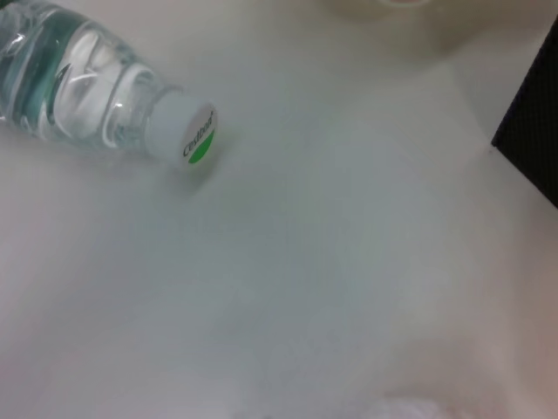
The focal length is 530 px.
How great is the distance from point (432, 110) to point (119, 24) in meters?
0.177

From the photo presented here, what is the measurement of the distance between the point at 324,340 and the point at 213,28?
0.178 m

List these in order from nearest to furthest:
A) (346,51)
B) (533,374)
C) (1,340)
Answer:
(533,374), (1,340), (346,51)

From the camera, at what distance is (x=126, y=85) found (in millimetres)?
226

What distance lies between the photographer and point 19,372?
0.749 ft

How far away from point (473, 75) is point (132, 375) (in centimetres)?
21.2

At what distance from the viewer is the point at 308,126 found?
0.262 metres

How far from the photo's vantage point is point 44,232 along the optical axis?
0.252 meters

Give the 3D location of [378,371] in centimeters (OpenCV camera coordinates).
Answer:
(3.8, 6.5, 21.4)

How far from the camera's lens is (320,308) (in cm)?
22.6

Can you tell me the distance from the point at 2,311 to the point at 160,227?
7.9cm

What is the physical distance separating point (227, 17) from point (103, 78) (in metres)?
0.094

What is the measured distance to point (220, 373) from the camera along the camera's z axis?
0.220 m

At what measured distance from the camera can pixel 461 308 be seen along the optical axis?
8.70 inches

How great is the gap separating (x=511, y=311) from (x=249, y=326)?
10.9cm

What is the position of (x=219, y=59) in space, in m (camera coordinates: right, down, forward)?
(-0.035, -0.080, 0.282)

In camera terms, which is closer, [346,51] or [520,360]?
[520,360]

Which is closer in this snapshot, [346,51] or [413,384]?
[413,384]

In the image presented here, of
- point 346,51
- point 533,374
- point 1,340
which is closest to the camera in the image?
point 533,374

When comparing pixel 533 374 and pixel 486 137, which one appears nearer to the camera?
pixel 533 374

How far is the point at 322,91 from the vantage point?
0.268 m

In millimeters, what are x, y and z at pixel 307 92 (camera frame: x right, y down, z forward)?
(11, -60, 269)

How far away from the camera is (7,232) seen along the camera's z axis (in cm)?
25.4
